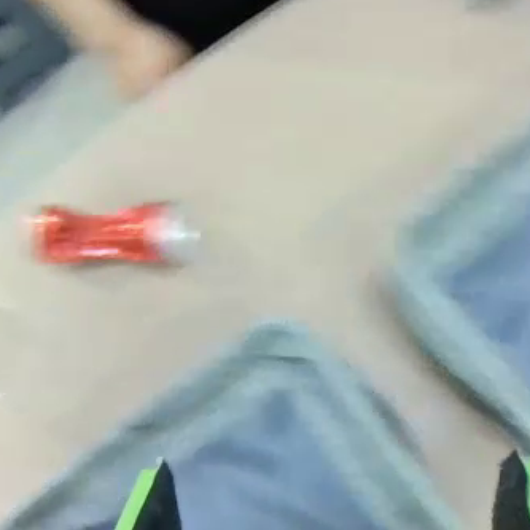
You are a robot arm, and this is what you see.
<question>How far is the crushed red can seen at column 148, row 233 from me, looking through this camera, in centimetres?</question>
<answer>Its depth is about 43.9 centimetres.</answer>
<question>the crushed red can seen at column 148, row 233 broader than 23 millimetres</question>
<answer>yes</answer>
